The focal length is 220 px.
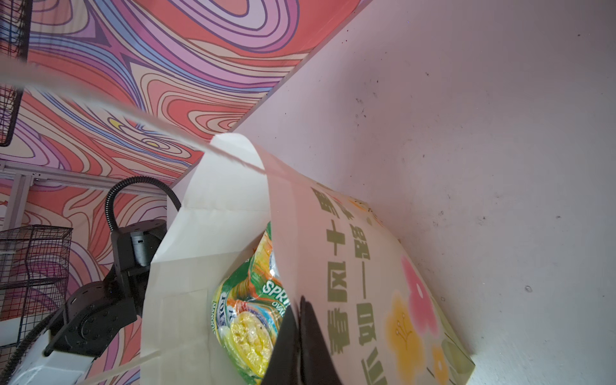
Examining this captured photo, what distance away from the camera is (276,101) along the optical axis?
0.515 metres

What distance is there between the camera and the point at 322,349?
0.066 metres

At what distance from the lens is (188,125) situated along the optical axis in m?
0.628

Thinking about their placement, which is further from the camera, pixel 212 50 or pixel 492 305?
pixel 212 50

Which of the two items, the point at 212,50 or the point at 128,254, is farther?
the point at 212,50

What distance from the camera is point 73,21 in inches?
14.52

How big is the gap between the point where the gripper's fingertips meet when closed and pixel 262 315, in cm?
10.1

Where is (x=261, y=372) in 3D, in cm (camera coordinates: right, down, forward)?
(-2.9, 14.6, 18.6)

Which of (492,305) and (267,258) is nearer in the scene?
(267,258)

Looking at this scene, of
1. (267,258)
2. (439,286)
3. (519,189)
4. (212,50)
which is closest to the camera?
(267,258)

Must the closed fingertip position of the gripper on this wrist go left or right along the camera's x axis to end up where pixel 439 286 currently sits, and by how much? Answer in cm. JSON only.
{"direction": "right", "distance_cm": 17.9}

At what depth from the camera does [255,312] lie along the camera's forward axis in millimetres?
184

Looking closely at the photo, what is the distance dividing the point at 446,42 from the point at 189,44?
1.481 ft

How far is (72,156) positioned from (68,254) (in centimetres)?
27.7

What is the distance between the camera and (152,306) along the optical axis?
201 millimetres

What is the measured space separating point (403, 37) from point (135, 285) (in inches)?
21.11

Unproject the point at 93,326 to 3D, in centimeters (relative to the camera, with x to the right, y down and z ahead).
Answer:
(-26.2, 16.4, 27.9)

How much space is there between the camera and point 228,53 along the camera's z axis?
463mm

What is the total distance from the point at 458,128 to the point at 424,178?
2.76 inches

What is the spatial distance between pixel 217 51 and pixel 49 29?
27.3cm

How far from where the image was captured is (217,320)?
0.684ft

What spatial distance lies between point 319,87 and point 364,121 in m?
0.133

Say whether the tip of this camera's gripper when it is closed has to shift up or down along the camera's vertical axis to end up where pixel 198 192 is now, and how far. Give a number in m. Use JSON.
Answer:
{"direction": "up", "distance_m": 0.050}

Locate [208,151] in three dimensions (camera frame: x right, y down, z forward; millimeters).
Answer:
(-64, -28, 157)

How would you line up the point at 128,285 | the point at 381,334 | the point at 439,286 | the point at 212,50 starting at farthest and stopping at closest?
the point at 212,50 > the point at 128,285 > the point at 439,286 > the point at 381,334

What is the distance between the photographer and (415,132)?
30.8 cm

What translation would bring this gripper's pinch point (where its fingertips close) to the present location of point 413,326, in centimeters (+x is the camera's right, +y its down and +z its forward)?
(8.3, 3.7, 5.6)
